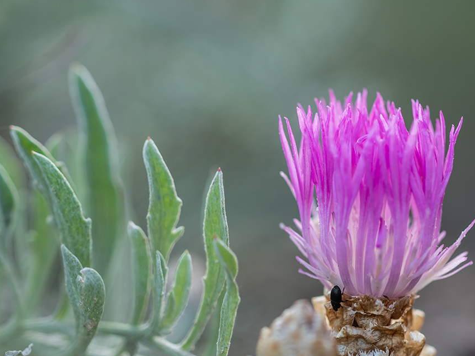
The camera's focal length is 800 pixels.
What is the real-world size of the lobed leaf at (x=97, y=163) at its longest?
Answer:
3.3 centimeters
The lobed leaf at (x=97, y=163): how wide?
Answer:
0.6 centimeters
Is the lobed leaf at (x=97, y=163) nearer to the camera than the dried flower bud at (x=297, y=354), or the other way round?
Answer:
the dried flower bud
